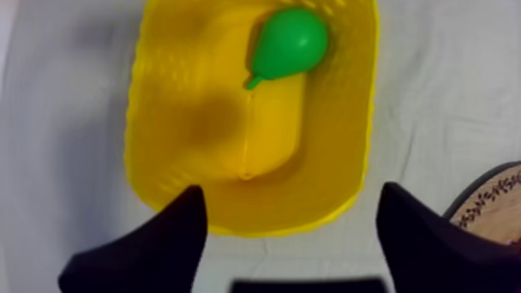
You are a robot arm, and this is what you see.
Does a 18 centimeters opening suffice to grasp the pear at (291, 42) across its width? yes
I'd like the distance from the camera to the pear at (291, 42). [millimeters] about 291 millimeters
